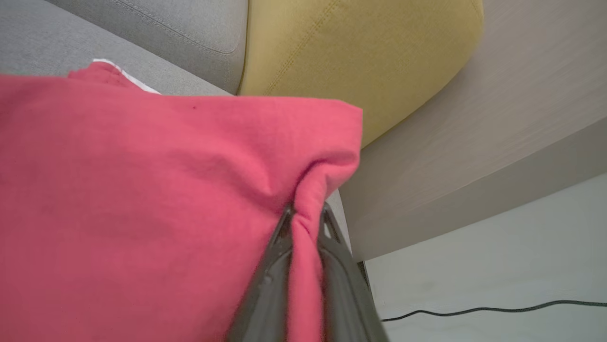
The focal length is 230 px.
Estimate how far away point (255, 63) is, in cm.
43.3
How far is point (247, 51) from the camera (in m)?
0.47
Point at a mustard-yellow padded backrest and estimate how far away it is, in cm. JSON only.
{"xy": [367, 52], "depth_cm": 35.7}
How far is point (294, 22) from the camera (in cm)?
36.4
